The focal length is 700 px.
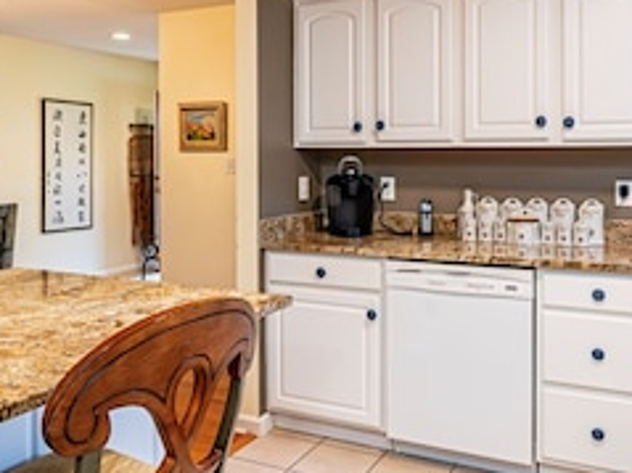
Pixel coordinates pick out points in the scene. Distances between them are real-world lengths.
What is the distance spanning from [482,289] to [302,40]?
1.49 meters

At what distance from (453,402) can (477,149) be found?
47.1 inches

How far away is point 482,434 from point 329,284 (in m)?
0.86

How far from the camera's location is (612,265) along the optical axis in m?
2.57

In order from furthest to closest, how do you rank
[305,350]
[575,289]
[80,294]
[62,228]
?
[62,228] > [305,350] > [575,289] > [80,294]

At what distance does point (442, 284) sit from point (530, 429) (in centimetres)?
63

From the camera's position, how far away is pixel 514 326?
8.98ft

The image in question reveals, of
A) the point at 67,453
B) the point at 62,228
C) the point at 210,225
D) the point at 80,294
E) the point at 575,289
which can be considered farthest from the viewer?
the point at 62,228

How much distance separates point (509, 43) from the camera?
118 inches

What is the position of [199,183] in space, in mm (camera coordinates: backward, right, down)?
(-5120, -863, -406)

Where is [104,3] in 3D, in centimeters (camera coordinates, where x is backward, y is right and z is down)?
(-474, -148, -163)

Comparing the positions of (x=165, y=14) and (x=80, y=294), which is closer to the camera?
(x=80, y=294)

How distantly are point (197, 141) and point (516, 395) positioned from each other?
314 cm

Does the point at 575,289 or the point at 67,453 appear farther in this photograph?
the point at 575,289

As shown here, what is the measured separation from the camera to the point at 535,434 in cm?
277

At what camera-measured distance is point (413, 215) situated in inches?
140

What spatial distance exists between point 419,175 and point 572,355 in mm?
1226

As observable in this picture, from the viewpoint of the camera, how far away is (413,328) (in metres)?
2.91

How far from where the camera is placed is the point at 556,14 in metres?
2.89

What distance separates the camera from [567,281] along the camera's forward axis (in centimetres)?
266

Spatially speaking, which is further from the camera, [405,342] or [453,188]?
[453,188]

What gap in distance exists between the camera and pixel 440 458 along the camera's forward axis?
301cm

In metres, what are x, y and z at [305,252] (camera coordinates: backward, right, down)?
(-3.10, -0.05, 0.06)
